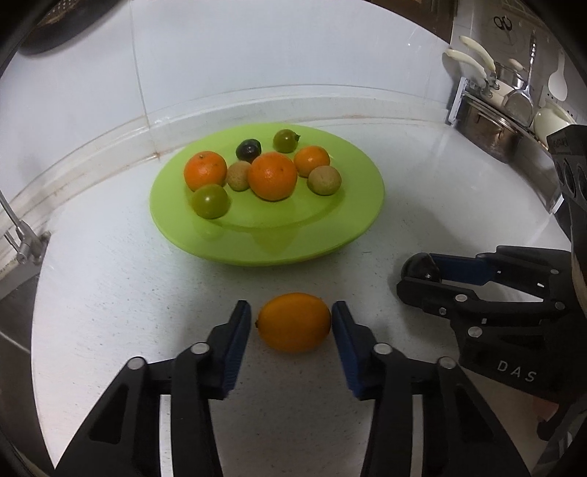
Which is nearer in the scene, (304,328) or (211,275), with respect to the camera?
(304,328)

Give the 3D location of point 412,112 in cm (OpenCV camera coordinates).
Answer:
(28.0, -31.4, 39.3)

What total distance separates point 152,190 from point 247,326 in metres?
0.155

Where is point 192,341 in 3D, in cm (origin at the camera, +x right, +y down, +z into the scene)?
(-5.8, 5.5, 11.6)

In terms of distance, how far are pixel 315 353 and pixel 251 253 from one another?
72 mm

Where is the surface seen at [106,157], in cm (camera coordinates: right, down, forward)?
(-25.3, -12.4, 21.2)

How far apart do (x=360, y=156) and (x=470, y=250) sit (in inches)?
5.91

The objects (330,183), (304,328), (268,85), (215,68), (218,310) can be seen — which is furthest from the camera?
(268,85)

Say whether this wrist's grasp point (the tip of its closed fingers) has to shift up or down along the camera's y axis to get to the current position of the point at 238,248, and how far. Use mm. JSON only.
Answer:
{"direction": "up", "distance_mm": 35}

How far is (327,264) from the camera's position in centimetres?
15.4

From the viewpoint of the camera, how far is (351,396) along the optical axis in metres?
0.101

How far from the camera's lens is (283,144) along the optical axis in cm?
22.9

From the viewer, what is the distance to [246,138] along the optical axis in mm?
246

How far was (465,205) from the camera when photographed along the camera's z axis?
214mm

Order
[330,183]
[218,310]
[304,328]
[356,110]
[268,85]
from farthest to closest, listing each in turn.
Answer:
[356,110]
[268,85]
[330,183]
[218,310]
[304,328]

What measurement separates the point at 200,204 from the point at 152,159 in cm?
17.9

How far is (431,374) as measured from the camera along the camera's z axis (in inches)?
2.43

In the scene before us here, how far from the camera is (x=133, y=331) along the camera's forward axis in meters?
0.115

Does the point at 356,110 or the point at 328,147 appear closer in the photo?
the point at 328,147

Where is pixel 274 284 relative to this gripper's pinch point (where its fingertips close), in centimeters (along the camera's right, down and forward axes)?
(-1.0, -1.2, 1.3)

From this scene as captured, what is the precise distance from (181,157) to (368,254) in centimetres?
21.0

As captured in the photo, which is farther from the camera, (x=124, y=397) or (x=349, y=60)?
(x=349, y=60)

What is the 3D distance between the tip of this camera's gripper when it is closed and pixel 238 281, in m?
0.039

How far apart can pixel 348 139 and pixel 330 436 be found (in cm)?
32.9

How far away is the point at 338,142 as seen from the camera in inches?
9.32

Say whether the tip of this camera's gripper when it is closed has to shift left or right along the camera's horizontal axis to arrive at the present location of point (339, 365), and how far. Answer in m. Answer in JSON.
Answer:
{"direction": "right", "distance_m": 0.027}

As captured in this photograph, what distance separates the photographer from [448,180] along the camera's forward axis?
0.246m
